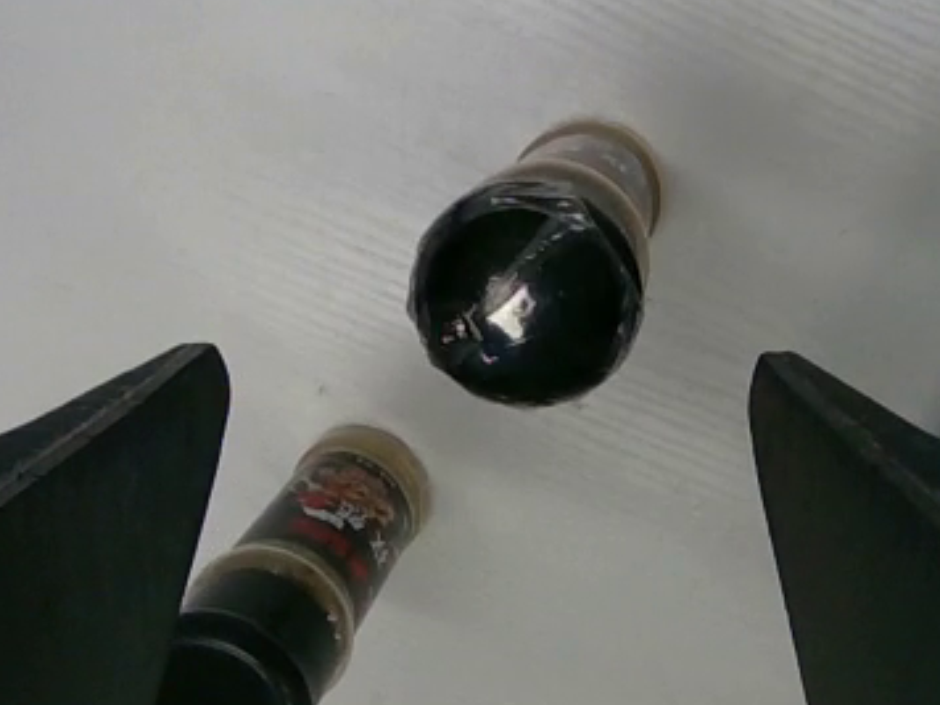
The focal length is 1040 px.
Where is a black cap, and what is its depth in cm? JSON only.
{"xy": [526, 278], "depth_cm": 17.4}
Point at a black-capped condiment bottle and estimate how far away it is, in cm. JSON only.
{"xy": [268, 619], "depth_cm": 21.2}
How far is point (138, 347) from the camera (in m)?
0.31
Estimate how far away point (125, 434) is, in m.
0.11
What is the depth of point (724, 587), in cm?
29.7
